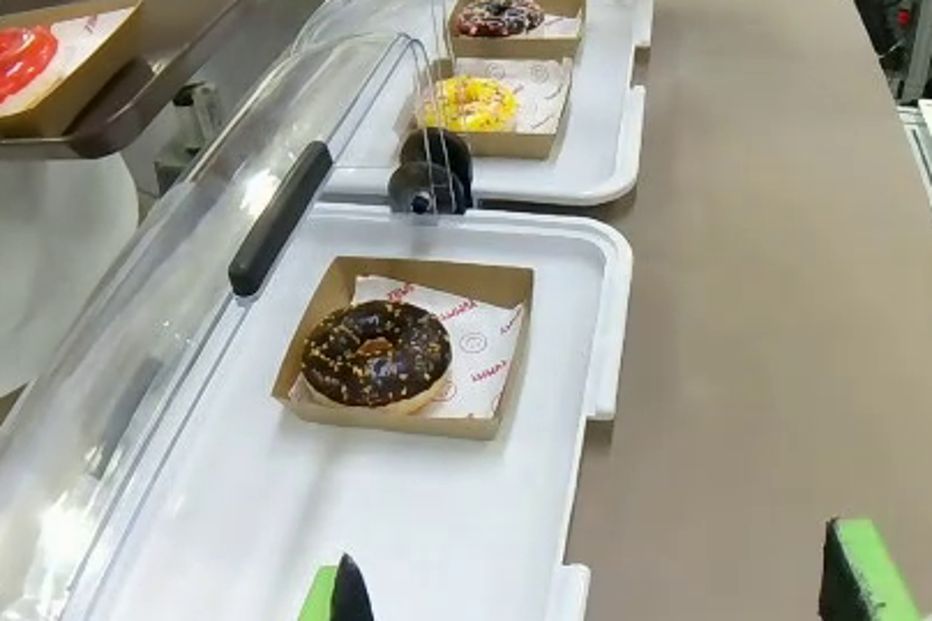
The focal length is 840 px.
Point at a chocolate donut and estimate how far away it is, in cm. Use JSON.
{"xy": [379, 354], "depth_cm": 51.1}
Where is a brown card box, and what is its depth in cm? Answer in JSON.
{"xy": [492, 285], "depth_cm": 56.1}
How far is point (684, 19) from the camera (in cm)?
90.8
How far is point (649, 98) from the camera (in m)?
0.778
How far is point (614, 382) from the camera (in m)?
0.491
